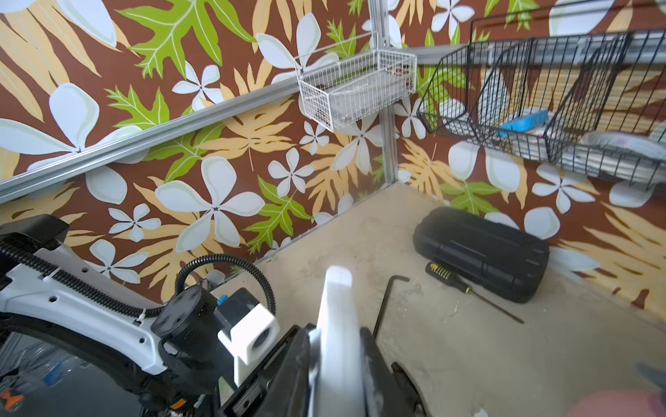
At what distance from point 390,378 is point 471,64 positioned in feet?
1.90

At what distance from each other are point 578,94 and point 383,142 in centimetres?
51.8

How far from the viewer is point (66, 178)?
44.4cm

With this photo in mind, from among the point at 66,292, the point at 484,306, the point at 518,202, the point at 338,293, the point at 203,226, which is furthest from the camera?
the point at 203,226

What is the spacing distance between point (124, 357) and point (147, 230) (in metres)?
0.33

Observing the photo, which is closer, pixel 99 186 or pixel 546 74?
pixel 546 74

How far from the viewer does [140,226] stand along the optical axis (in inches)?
22.41

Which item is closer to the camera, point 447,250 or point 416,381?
point 416,381

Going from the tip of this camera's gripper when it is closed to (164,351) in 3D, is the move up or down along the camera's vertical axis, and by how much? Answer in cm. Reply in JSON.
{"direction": "down", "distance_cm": 10.2}

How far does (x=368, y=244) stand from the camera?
67.3cm

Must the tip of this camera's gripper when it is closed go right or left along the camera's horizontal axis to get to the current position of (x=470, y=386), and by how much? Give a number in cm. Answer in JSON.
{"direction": "right", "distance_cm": 23.0}

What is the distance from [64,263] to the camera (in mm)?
241

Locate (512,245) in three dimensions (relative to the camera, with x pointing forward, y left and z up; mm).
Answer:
(484, -375, -73)

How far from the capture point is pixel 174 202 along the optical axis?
58.6cm

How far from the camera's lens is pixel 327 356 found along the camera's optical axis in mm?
76

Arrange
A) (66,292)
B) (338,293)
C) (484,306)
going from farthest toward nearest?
(484,306)
(66,292)
(338,293)

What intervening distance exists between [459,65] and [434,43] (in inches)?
3.56

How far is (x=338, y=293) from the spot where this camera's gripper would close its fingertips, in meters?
0.02

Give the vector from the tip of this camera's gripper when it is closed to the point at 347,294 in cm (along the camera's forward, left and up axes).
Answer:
(0.1, -0.6, 1.8)

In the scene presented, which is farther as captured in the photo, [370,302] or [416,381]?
[370,302]

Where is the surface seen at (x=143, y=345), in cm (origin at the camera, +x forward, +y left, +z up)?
(28.0, 22.6, -15.4)

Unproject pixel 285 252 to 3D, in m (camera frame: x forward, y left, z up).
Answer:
(0.728, 0.143, -0.128)

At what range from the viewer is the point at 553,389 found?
361 mm

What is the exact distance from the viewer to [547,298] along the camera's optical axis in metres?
0.46

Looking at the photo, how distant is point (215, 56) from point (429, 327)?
0.70 m

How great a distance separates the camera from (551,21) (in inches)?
14.42

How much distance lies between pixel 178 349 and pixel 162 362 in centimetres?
6.4
